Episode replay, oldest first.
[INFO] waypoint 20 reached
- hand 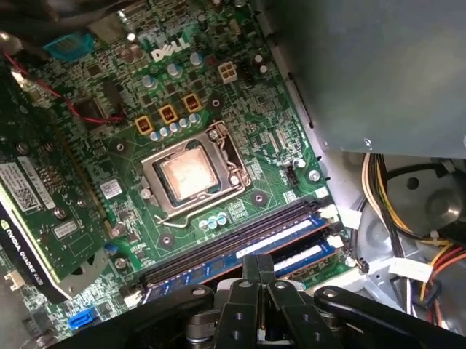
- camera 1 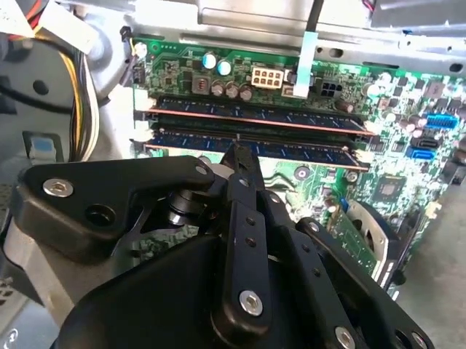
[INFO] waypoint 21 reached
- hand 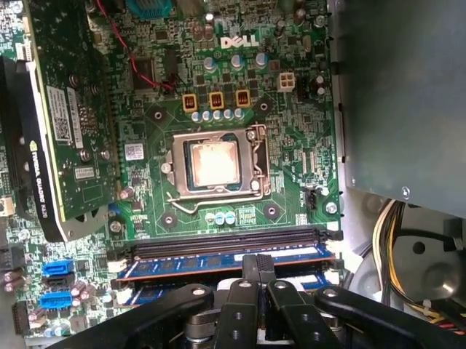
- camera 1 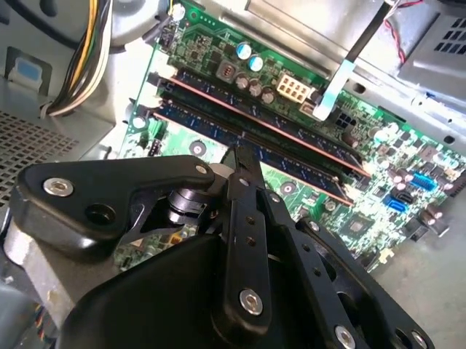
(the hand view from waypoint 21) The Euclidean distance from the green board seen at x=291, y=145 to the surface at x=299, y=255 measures 3.0 inches.
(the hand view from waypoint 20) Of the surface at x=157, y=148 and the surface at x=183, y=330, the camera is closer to the surface at x=183, y=330.
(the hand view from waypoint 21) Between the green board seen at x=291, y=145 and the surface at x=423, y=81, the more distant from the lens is the green board seen at x=291, y=145.
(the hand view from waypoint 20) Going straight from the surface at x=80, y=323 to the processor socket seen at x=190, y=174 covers 5.6 inches.
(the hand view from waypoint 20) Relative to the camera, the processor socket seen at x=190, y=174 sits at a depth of 8.0 inches.
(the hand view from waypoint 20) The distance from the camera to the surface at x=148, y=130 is 7.7 inches.
